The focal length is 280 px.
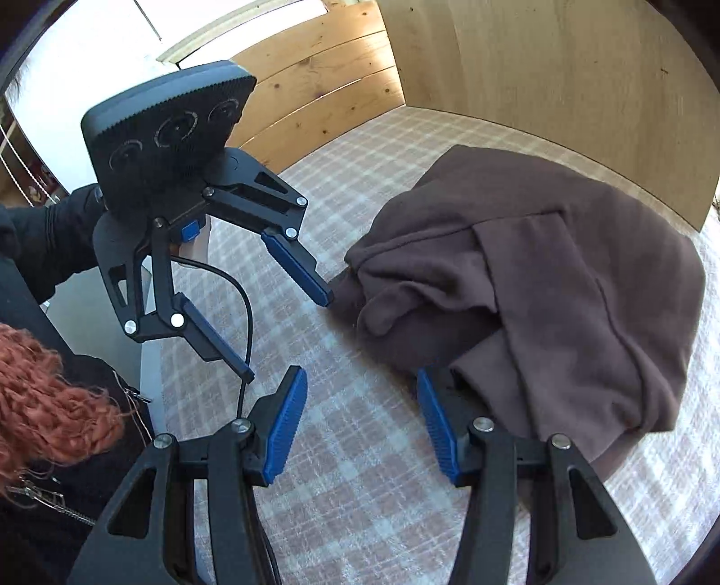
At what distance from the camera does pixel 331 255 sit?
280 mm

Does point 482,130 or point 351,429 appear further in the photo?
point 482,130

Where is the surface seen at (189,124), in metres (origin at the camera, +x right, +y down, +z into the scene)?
(-0.072, -0.072, 0.081)

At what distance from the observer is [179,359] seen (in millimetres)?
288

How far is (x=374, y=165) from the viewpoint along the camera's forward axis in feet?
1.203

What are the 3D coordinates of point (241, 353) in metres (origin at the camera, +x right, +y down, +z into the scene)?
(-0.118, 0.053, 0.251)

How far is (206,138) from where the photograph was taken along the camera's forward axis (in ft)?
0.331

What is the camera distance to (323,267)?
27.5 cm

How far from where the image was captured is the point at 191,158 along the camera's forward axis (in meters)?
0.107

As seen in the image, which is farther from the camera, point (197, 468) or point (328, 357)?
point (328, 357)

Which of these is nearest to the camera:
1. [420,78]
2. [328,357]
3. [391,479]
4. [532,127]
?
[391,479]

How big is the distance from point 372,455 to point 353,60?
2.262 ft

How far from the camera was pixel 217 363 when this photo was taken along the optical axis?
25.8 cm

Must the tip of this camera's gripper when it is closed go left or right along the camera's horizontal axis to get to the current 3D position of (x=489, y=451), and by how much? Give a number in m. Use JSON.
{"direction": "right", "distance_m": 0.034}

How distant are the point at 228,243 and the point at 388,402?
35.1 centimetres

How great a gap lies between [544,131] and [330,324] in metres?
0.413

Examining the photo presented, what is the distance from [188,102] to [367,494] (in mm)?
219

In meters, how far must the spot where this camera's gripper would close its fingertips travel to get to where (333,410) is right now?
0.072

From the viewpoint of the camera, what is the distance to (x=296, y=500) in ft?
0.501

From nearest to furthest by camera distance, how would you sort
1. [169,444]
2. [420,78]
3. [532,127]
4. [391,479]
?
[169,444] < [391,479] < [532,127] < [420,78]

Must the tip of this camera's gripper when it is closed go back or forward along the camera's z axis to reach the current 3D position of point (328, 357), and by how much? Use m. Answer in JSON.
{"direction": "forward", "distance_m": 0.082}

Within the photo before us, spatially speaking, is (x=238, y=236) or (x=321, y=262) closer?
(x=321, y=262)

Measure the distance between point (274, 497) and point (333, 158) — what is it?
477 mm

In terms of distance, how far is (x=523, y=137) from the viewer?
0.989ft

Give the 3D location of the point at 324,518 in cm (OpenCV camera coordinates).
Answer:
(-2.5, 14.4, 14.0)

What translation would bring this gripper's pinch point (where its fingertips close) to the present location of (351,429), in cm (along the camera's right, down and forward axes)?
(-0.8, 5.0, 4.3)

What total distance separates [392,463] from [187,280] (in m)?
0.411
